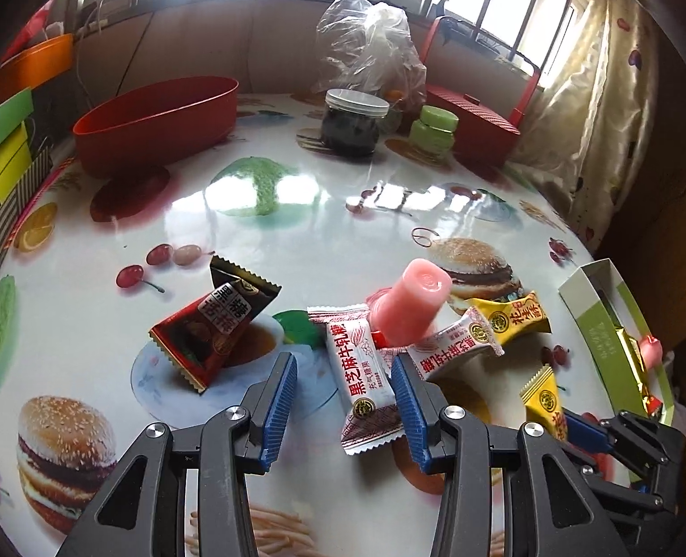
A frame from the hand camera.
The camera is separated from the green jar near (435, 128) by 0.299 m.
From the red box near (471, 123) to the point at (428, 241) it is 0.275 m.
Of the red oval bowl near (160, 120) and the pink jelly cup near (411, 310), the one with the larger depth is the red oval bowl.
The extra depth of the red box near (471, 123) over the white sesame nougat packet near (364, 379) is 0.226 m.
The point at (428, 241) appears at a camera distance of 0.211 m.
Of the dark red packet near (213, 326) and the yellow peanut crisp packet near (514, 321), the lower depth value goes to the dark red packet.
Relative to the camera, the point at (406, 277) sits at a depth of 0.126 m.
